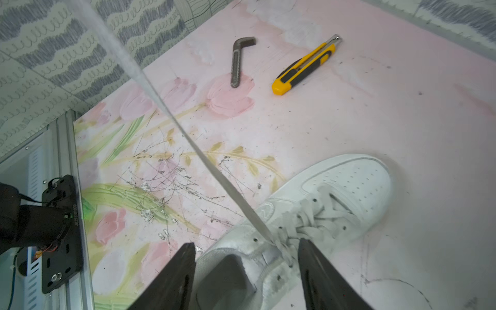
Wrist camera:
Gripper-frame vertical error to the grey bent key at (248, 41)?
Up: 12.0 centimeters.
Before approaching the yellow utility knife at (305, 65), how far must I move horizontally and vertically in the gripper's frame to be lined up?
Right: 10.9 centimeters and up: 7.8 centimeters.
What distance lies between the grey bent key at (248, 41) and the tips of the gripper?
Around 40.4 centimeters.
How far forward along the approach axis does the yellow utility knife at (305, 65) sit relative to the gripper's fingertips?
Around 29.3 centimeters.
